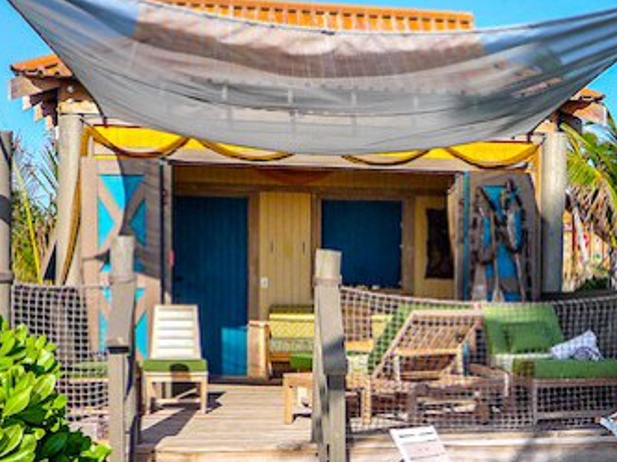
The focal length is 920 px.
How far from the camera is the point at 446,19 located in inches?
365

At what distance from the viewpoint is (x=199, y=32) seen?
4.94 metres

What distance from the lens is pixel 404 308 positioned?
6102 mm

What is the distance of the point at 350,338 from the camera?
813 centimetres

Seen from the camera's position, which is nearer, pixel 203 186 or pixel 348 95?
pixel 348 95

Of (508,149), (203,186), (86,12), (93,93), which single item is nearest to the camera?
(86,12)

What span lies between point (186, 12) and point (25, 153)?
13151 millimetres

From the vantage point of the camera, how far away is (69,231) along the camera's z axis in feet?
25.2

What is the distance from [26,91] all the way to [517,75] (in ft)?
14.6

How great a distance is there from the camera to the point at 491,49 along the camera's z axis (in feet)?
16.2

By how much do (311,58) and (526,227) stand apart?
12.5 feet

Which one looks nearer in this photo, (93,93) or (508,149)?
(93,93)

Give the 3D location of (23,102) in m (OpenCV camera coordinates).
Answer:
(-2.51, -1.13, 8.78)

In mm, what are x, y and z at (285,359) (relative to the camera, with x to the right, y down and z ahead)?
(-226, 1308, 9426)

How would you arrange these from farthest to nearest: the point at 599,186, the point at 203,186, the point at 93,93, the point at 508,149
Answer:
the point at 599,186
the point at 203,186
the point at 508,149
the point at 93,93

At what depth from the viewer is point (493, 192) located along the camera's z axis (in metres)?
8.59

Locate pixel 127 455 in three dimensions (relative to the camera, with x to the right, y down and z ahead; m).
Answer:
(-1.03, 1.31, 5.46)

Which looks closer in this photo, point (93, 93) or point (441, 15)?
point (93, 93)

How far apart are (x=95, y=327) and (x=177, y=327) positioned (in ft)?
2.28

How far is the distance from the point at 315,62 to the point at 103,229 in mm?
3920

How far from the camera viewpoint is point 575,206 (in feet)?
44.7

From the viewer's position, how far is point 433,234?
10036mm

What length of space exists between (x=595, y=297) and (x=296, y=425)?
7.64 ft
